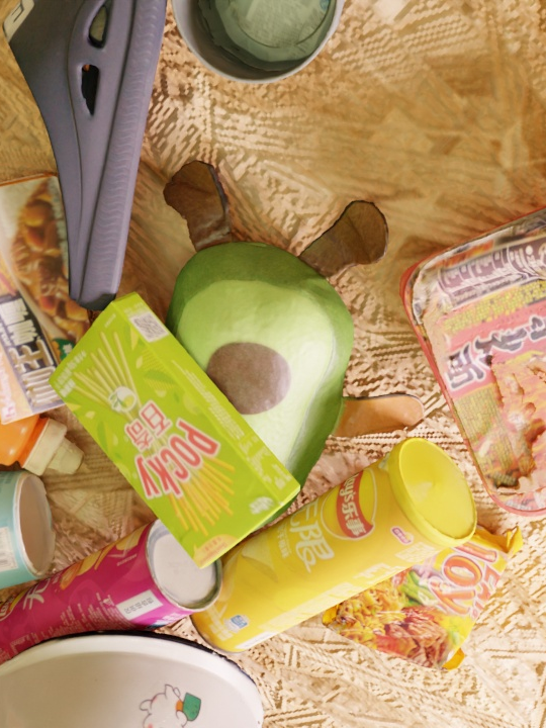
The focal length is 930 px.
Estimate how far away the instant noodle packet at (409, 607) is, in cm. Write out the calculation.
Edges: (333, 631), (519, 530)
Actual size across the view ≈ 15.1 cm
Size in the image = √((519 − 333)² + (631 − 530)²) = 212 px
Distance from the camera = focal length × actual size ÷ size in the image = 930 × 15.1 ÷ 212 = 66.2 cm
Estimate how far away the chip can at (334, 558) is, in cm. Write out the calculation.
Edges: (191, 620), (468, 484)
Actual size across the view ≈ 20.7 cm
Size in the image = √((468 − 191)² + (620 − 484)²) = 309 px
Distance from the camera = focal length × actual size ÷ size in the image = 930 × 20.7 ÷ 309 = 62.3 cm
